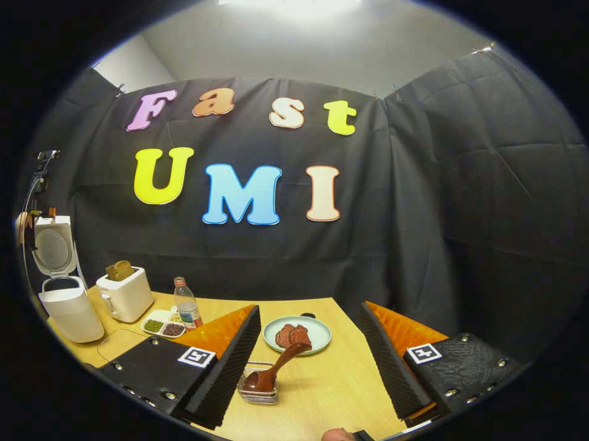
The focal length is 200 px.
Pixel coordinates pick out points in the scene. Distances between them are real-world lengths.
the spot at pixel x=426, y=110 ↔ the spot at pixel x=323, y=165 distance: 66.6 cm.
camera depth of the spot at pixel x=339, y=79: 93.2 cm.
Euclidean the spot at pixel x=347, y=202–the spot at pixel x=196, y=215: 69.6 cm.
